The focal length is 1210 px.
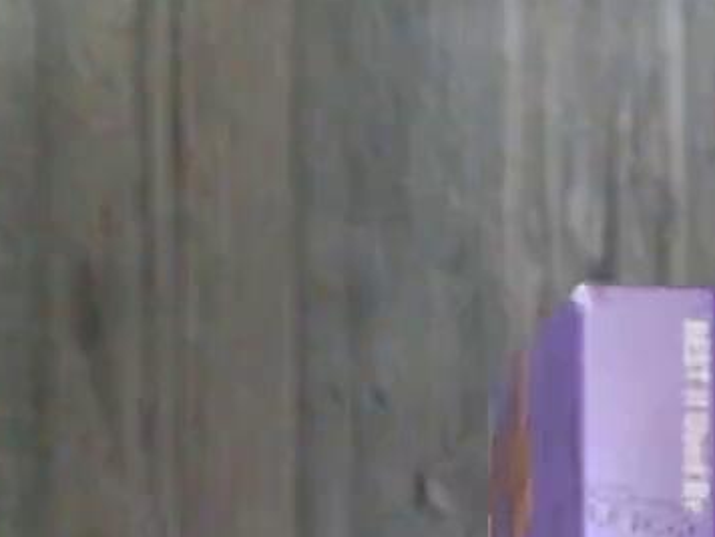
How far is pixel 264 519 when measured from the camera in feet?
1.56

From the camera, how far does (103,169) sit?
1.622 ft

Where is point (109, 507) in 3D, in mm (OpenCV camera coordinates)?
(-97, 94, 480)

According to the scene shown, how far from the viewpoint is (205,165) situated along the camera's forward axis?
491mm

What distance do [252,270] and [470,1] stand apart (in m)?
0.14

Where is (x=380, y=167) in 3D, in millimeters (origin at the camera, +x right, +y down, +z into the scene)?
(9, -40, 485)

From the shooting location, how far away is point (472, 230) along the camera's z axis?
47.9 centimetres

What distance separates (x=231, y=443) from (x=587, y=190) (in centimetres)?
17.3

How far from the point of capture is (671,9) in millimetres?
482

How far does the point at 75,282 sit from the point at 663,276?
0.23 metres

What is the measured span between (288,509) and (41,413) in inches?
4.12

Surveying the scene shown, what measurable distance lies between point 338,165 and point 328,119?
0.02 m

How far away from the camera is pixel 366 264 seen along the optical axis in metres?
0.48

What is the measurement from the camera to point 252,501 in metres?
0.47

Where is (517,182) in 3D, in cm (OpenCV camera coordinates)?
(6.3, -3.4, 48.0)

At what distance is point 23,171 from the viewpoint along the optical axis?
1.631ft

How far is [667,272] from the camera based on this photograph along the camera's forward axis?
471mm

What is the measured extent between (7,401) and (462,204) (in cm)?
19.6
